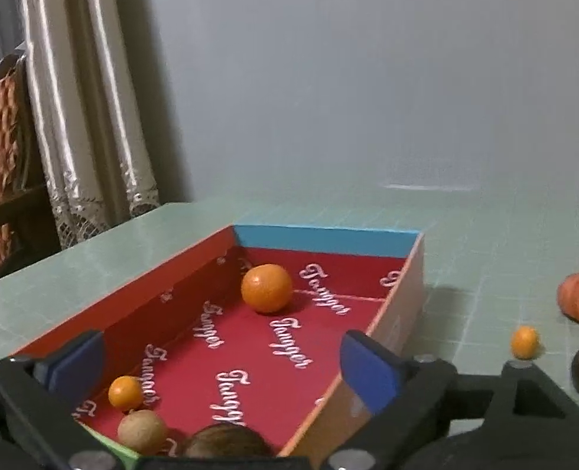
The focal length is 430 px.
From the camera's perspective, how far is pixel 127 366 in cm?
27.3

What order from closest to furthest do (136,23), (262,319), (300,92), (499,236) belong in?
1. (262,319)
2. (499,236)
3. (300,92)
4. (136,23)

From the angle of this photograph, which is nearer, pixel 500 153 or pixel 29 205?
pixel 500 153

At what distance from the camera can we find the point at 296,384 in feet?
0.822

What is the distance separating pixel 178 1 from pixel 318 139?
0.351 m

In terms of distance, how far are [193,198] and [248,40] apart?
1.020 ft

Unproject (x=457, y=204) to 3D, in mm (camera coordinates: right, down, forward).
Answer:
(212, -37, 525)

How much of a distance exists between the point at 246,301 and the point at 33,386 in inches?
10.26

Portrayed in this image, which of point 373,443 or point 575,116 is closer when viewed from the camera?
point 373,443

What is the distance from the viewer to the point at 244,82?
0.657m

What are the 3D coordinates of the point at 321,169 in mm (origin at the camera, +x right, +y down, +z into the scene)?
(47, -94, 636)

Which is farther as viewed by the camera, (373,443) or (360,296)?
(360,296)

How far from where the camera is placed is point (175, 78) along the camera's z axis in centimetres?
72.8

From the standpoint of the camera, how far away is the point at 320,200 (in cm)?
65.4

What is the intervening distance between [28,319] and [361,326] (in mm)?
307

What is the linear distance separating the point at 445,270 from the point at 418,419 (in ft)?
1.054

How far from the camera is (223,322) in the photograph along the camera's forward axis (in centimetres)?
33.0

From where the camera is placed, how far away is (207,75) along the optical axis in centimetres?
69.1

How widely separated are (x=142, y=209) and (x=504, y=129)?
0.608 metres

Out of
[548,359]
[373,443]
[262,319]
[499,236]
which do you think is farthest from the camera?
[499,236]

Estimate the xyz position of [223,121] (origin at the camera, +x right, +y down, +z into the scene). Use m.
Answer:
(-0.106, -0.186, 0.703)

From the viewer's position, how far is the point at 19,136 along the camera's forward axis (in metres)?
0.795

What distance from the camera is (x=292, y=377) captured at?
25.8 cm
